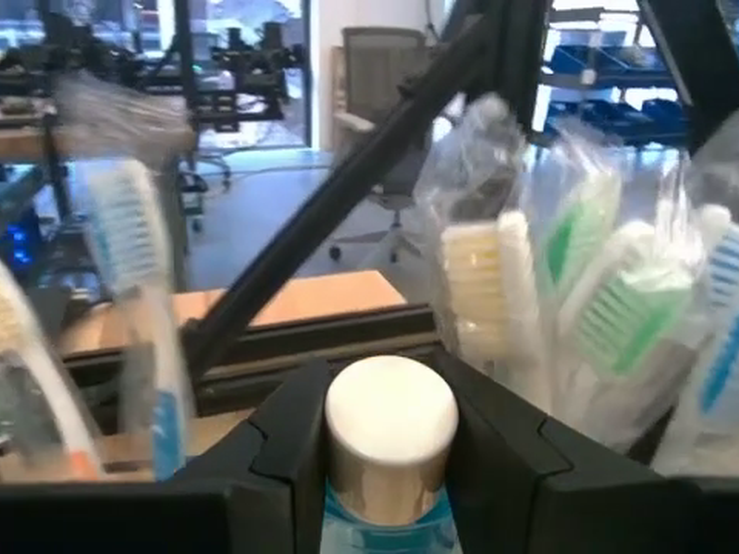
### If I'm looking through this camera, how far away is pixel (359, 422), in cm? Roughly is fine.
8 cm

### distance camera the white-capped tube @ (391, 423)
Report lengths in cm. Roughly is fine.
8 cm

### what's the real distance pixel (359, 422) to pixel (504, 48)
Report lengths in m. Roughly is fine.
0.27 m

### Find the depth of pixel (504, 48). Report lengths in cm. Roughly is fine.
29 cm

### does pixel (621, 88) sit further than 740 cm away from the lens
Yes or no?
No

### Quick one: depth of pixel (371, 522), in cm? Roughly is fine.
8 cm

